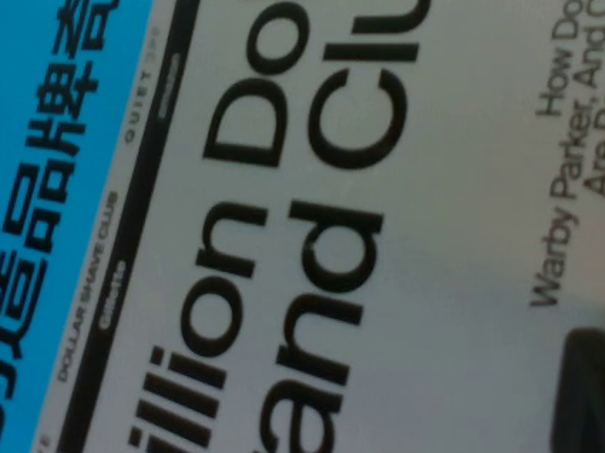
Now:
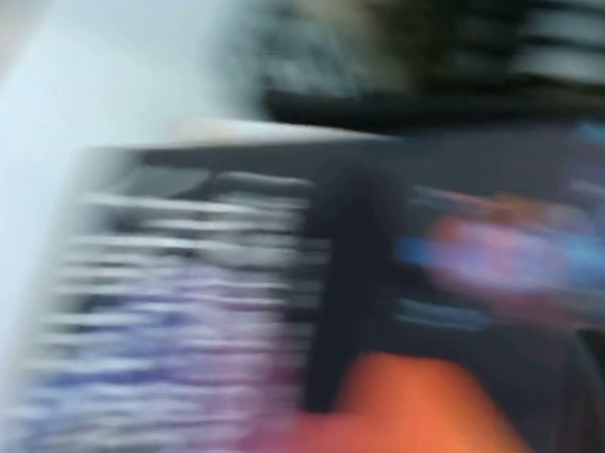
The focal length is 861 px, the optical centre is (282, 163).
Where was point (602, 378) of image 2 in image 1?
on the gripper
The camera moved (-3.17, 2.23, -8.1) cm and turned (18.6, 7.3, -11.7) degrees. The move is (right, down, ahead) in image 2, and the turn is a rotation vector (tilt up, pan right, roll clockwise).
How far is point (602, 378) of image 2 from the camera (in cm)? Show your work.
Same point in image 1: it moves with the camera, so can't triangulate
Estimated depth ≈ 10.1 cm
